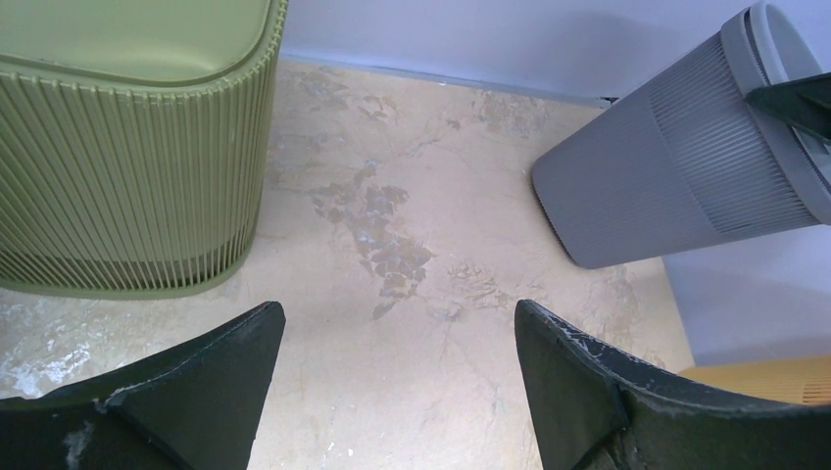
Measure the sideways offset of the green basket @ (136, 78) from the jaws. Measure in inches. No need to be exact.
4 to the left
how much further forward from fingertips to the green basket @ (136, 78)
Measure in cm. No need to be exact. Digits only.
7
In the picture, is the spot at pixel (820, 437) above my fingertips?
no
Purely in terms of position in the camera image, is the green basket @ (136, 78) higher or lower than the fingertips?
higher
